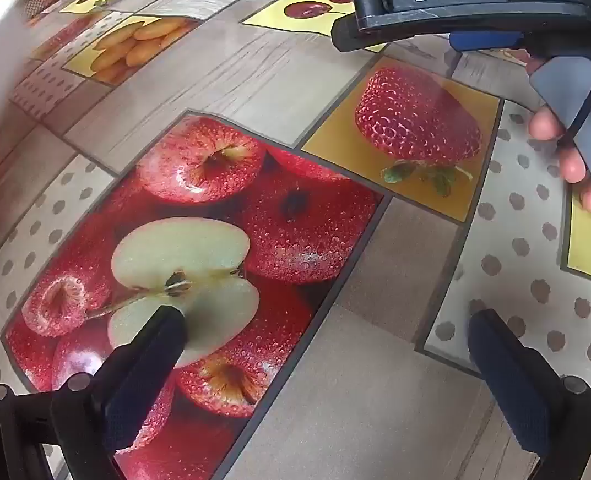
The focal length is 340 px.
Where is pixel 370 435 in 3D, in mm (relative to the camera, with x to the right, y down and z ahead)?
(22, 63, 93)

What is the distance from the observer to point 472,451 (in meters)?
0.085

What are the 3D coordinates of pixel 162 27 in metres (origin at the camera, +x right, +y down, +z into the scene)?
(-0.126, -0.189, 0.246)

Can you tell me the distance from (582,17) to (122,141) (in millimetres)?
216

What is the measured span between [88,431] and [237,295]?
2.99 inches

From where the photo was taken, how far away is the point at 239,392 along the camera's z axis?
4.12 inches

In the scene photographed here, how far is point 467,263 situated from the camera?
0.119 m

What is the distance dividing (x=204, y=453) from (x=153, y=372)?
0.036 m

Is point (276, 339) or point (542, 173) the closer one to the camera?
point (276, 339)

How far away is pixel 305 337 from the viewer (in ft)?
0.368

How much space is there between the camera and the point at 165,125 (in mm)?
173

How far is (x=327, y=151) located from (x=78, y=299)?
0.131m

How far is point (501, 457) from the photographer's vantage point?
0.081 m

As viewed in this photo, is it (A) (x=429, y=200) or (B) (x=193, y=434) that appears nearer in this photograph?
(B) (x=193, y=434)

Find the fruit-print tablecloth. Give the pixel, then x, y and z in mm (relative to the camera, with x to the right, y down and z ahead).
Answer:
[359,439], at (19, 64, 93)

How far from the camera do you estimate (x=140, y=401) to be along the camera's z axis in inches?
2.96

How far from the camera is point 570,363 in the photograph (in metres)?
0.090
